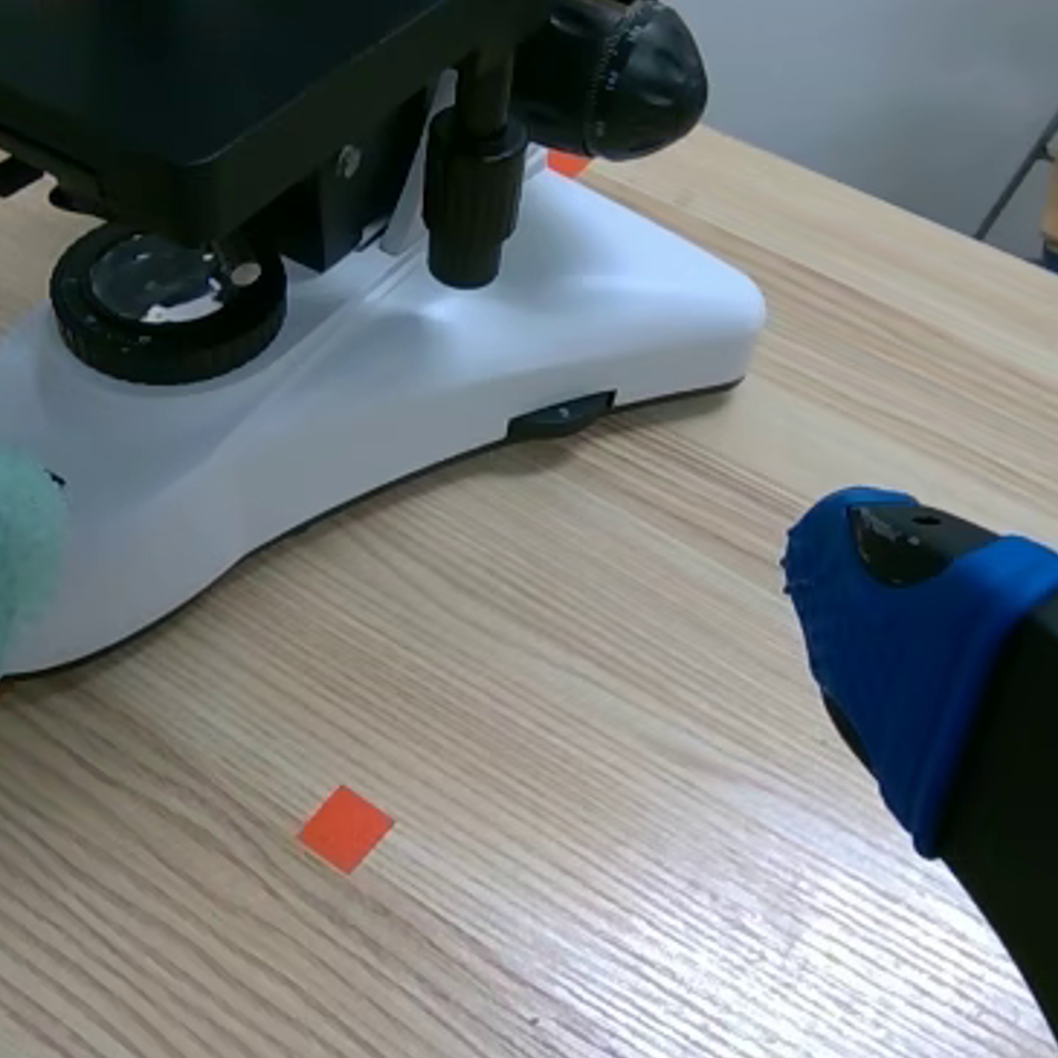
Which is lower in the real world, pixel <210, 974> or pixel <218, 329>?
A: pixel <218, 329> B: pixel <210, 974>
B
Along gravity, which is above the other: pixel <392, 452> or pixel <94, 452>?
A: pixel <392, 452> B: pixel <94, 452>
B
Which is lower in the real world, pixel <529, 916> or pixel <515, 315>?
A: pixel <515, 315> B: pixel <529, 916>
B
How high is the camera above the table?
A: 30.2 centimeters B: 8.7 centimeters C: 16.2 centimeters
A
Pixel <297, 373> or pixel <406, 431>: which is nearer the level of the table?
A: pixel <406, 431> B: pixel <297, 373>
A
